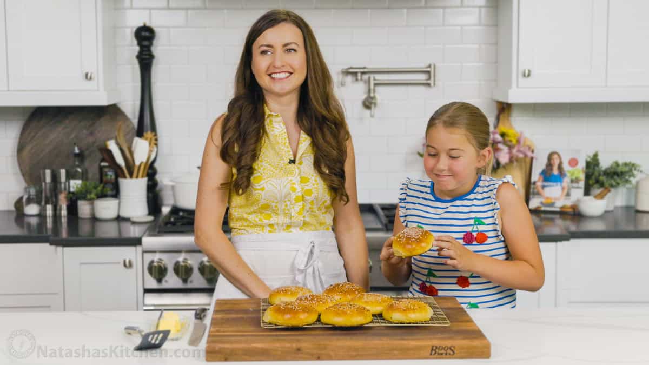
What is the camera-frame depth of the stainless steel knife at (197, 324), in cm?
184.9
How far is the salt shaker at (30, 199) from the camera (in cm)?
379.9
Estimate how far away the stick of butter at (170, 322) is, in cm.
182.2
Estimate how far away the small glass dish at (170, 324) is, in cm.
184.1
